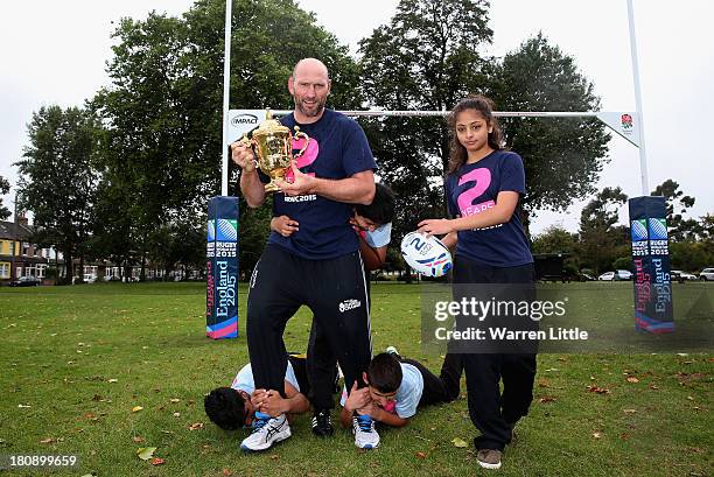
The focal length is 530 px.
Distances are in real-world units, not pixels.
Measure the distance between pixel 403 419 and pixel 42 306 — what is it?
1562 centimetres

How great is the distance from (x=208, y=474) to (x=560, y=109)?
90.3ft

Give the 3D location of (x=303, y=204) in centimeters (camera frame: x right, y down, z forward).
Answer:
(-35, -22, 346)

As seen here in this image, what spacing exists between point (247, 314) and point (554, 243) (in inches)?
2129

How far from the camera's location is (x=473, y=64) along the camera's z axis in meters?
26.8

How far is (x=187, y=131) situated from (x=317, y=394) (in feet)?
77.9

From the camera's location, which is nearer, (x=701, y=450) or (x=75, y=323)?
(x=701, y=450)

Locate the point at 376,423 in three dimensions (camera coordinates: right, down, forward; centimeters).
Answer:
(14, 138, 398)

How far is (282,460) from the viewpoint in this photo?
11.0 ft

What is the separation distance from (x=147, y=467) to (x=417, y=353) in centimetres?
436

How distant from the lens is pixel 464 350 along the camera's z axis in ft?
10.9

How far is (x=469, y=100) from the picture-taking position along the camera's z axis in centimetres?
353

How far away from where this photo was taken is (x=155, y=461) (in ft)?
10.8

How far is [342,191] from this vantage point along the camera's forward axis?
3211 millimetres

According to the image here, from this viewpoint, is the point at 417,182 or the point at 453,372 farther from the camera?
the point at 417,182

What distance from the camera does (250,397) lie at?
394 centimetres

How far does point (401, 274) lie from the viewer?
66500 millimetres

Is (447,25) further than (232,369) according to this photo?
Yes

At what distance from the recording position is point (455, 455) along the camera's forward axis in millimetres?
3387

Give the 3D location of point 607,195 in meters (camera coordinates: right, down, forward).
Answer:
(29.95, -5.17, 63.78)

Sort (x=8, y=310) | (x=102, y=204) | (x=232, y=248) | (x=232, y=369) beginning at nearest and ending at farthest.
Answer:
(x=232, y=369), (x=232, y=248), (x=8, y=310), (x=102, y=204)

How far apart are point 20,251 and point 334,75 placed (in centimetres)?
6710

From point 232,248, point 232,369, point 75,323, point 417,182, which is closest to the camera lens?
point 232,369
